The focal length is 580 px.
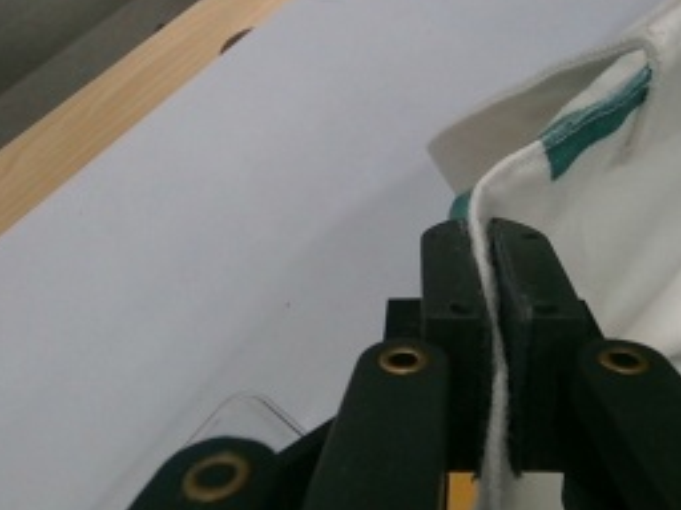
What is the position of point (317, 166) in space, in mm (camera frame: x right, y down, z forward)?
(-12, -52, 340)

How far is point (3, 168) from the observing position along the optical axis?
0.428 metres

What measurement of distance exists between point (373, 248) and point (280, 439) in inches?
4.07

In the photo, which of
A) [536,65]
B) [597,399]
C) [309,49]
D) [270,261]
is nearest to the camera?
[597,399]

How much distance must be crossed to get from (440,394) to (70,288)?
1.022 ft

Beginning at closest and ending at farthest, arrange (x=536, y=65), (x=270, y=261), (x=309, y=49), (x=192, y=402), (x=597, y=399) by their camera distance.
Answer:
(x=597, y=399) → (x=192, y=402) → (x=270, y=261) → (x=536, y=65) → (x=309, y=49)

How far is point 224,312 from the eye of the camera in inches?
11.98

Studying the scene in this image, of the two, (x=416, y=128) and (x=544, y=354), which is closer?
(x=544, y=354)

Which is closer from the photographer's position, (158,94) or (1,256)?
(1,256)

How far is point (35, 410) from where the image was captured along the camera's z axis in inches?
11.87

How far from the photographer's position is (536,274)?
0.281 feet

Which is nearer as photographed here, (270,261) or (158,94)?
(270,261)

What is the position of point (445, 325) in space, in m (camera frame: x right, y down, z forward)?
(0.015, 0.010, 0.079)

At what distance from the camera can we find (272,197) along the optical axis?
33.6 cm

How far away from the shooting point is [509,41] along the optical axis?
0.359m

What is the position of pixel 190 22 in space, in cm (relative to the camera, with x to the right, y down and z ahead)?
(-11.8, -18.6, 47.5)

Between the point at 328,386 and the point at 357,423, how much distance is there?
212 millimetres

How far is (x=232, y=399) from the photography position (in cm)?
27.9

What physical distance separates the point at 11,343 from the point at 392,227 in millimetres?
206

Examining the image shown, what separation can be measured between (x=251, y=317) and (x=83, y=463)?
0.097 m

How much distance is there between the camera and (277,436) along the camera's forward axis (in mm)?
264

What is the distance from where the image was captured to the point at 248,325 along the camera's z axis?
11.69 inches

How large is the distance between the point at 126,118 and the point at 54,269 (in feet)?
0.444
